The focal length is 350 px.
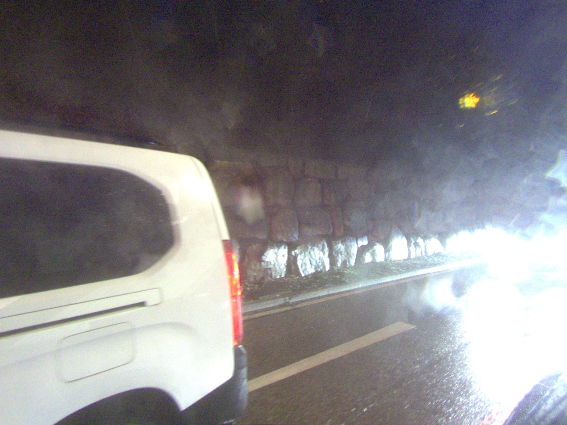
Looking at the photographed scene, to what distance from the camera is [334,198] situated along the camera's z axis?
8.50 meters

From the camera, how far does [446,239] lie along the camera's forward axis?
12.3m

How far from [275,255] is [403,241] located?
16.1 feet

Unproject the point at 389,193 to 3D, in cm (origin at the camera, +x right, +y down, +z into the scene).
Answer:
(305, -53, 1025)

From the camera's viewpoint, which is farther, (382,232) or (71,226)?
(382,232)

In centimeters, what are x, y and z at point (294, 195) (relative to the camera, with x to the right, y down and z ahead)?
(25, -35, 768)

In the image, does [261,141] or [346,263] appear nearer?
[346,263]

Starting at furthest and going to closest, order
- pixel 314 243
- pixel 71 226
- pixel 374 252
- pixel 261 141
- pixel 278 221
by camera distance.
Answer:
pixel 261 141
pixel 374 252
pixel 314 243
pixel 278 221
pixel 71 226

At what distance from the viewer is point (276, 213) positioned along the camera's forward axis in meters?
7.23

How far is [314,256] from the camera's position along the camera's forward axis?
25.3 ft

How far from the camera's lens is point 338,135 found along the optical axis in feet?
58.5

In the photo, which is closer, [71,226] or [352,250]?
[71,226]

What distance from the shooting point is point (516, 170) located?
92.0 feet

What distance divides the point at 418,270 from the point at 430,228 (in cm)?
344

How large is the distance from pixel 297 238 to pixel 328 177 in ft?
6.07

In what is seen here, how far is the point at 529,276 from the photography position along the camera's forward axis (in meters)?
8.44

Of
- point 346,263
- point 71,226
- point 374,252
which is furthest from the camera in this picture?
point 374,252

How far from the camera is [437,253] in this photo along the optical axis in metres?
11.3

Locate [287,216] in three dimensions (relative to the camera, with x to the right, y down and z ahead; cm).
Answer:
(9, 9, 736)

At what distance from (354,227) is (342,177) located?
1225 millimetres

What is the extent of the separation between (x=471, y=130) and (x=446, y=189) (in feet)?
37.3

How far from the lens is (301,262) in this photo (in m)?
7.43

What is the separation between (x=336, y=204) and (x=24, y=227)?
7687 millimetres
